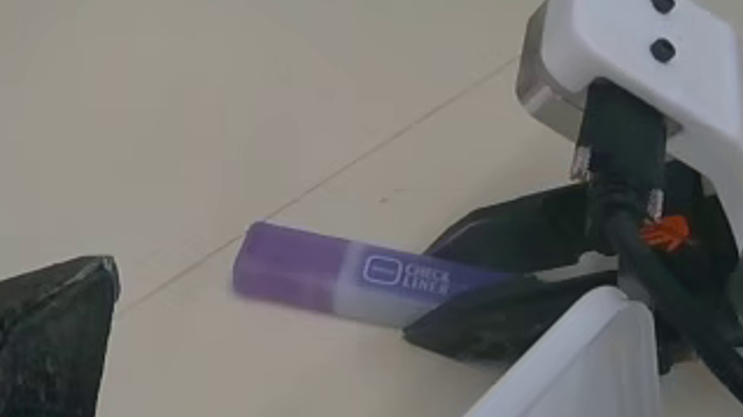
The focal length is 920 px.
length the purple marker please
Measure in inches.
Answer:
roughly 2.8 inches
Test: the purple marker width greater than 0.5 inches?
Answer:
yes
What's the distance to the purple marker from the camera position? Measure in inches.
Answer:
roughly 11.8 inches
